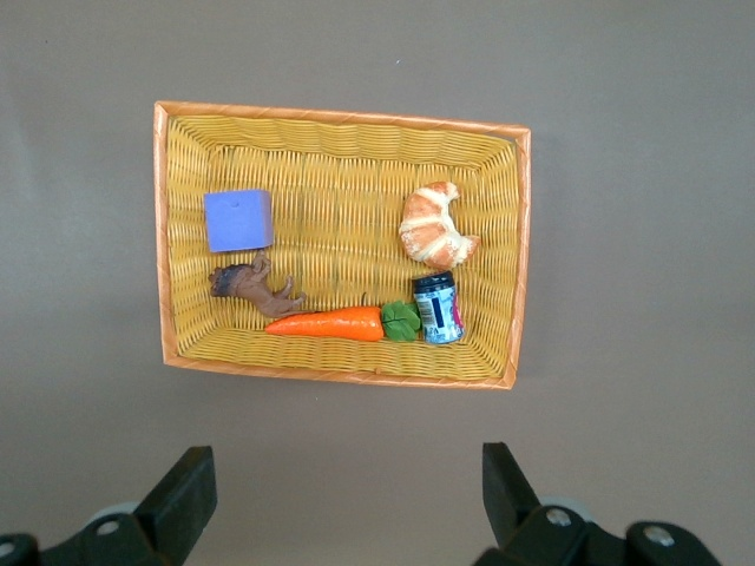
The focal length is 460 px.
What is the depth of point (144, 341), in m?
0.562
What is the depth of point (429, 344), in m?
0.550
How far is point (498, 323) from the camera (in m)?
0.520
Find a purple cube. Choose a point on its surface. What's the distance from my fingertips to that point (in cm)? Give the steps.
Where the fingertips would meet: pixel (350, 451), depth ≈ 16.4 cm
Purple cube: pixel (237, 215), depth ≈ 48.0 cm
Ahead = object depth - fingertip depth = 48.0 - 16.4 = 31.6 cm
Right of the fingertips ≈ -13.9 cm
Down from the fingertips ≈ -13.3 cm
Distance = √(ahead² + right² + down²) = √(31.6² + (-13.9)² + (-13.3)²) = 37.0 cm
